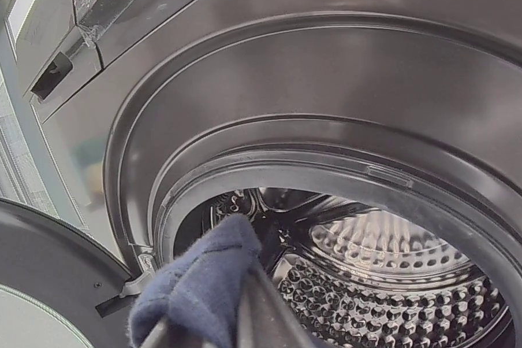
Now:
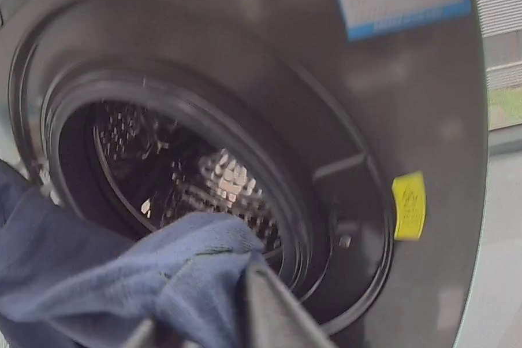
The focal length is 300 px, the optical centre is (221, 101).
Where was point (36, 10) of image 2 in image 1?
[159, 48]
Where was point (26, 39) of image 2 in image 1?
[138, 90]
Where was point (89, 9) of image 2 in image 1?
[263, 44]
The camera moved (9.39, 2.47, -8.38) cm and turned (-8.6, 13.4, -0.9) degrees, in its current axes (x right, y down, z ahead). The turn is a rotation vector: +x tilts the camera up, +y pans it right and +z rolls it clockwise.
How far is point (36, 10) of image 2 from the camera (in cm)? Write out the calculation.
Match in image 1: (159, 48)
Lens distortion: too large to triangulate
Depth by eye ≈ 24.4 cm
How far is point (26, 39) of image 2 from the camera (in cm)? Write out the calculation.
Match in image 1: (138, 90)
Lens distortion: too large to triangulate
Depth by eye ≈ 26.9 cm
